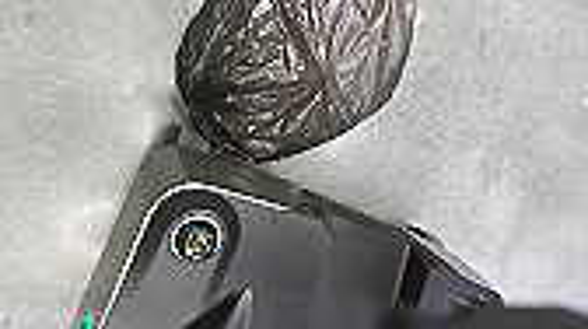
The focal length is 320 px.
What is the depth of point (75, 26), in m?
0.507
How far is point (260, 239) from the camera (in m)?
0.377
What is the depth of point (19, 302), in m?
0.573
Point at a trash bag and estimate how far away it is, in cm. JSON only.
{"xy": [292, 75], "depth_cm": 42.4}
